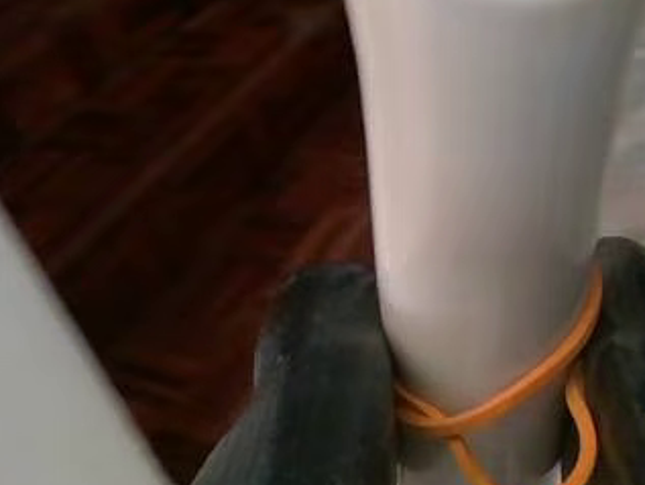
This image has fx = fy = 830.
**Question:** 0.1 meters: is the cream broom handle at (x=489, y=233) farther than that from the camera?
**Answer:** No

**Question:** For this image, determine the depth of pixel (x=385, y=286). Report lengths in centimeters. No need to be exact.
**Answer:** 8 centimeters

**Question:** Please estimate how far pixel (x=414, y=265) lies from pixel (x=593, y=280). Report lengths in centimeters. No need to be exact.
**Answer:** 2 centimeters

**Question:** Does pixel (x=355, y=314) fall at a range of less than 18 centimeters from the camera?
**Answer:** Yes

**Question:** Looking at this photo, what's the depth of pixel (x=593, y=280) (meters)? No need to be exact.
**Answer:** 0.08 meters

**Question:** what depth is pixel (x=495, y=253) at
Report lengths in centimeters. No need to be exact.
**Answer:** 7 centimeters

